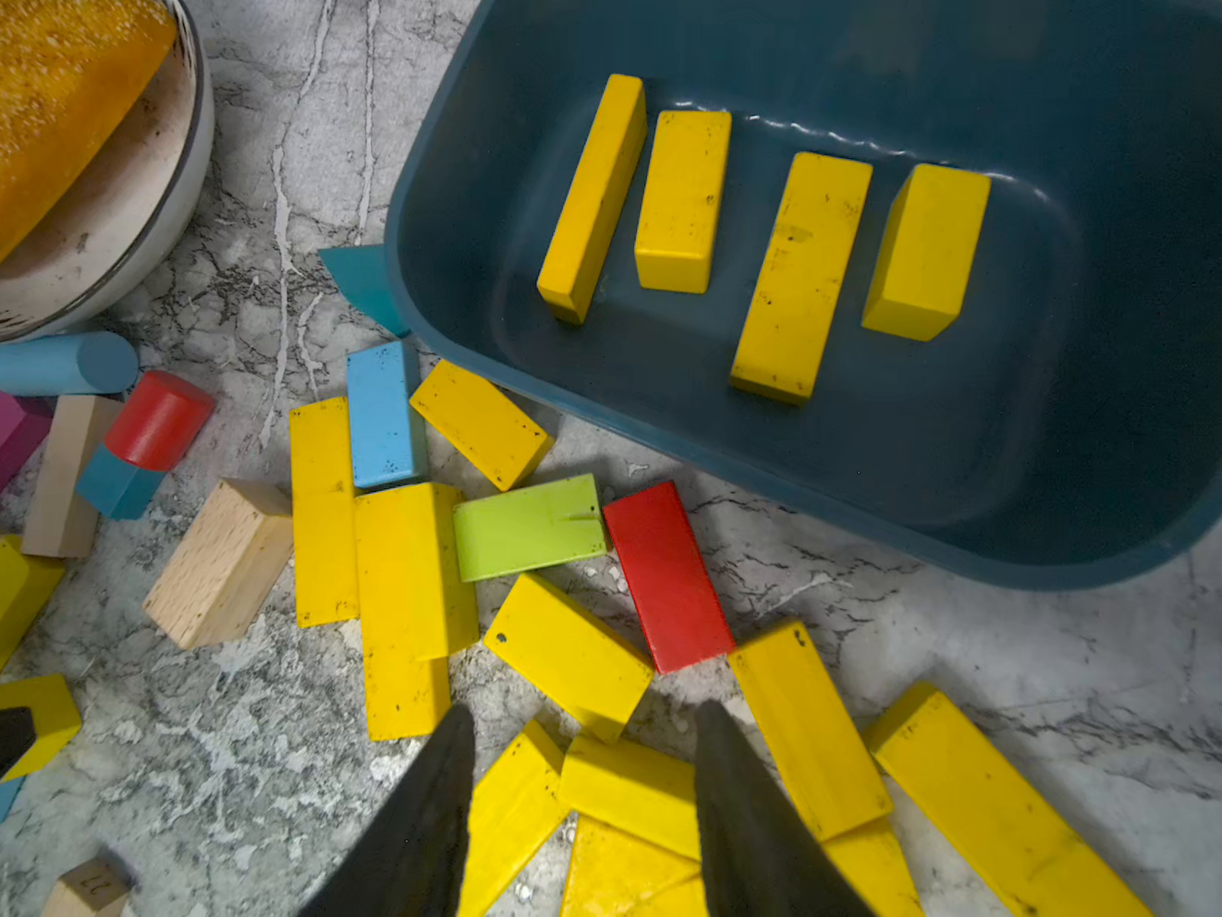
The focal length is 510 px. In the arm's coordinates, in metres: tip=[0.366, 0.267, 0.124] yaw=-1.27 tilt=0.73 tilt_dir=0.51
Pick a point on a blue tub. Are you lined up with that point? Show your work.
Blue tub: at (1178, 380)
Spot straight below the gripper: (636, 662)
Gap right in the picture ≈ 0.151 m
Gap up in the picture ≈ 0.076 m
Picture right, in the arm's axes = (cos(yaw), sin(yaw)) = (cos(-1.27), sin(-1.27)) = (0.296, -0.955)
Picture up, in the arm's axes = (-sin(yaw), cos(yaw)) = (0.955, 0.296)
Move = gap right * picture right + gap up * picture up = 0.151 * (0.296, -0.955) + 0.076 * (0.955, 0.296) = (0.117, -0.122) m
New position = tip + move = (0.366, 0.267) + (0.117, -0.122) = (0.483, 0.145) m
Distance to move = sqrt(0.117^2 + (-0.122)^2) = 0.169 m
Lined up (within 0.02 m)? 0.169 >= 0.02, so no
